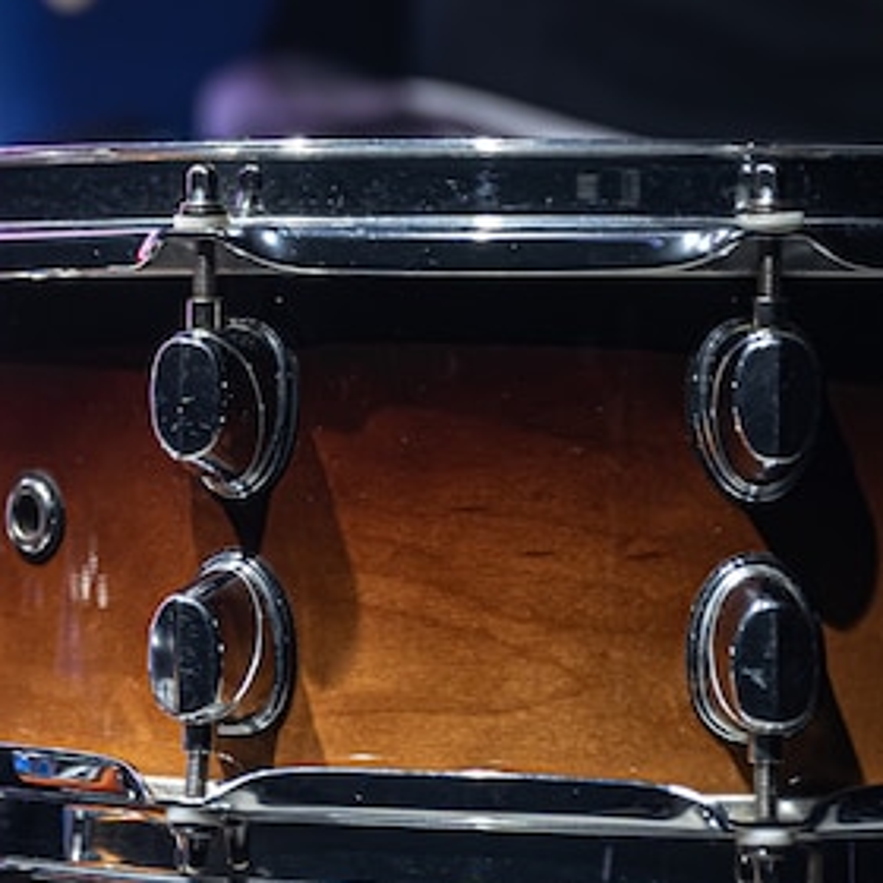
Question: What width must the gripper clear to close on the drum lug @ (222, 376)?
Answer: 3.4 cm

Question: Figure out the length of the drum lug @ (222, 376).
Answer: 7.7 cm

